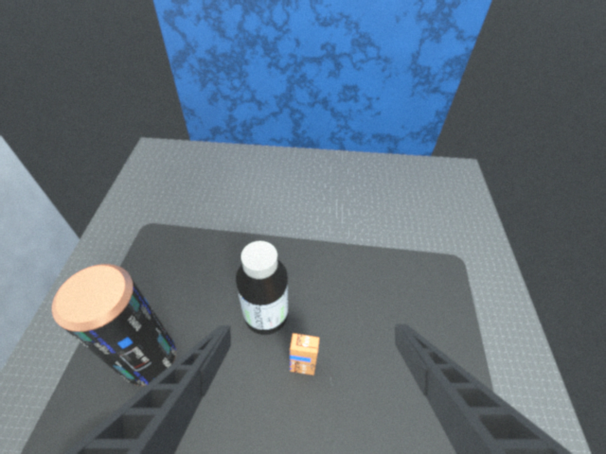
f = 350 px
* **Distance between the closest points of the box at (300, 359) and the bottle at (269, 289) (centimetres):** 3
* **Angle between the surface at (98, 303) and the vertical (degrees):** 90
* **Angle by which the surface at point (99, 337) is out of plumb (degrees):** 0
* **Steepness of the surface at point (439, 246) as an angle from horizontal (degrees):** 0
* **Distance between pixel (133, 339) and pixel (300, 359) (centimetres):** 14
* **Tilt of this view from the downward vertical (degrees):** 40
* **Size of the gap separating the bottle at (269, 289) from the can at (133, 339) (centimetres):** 7
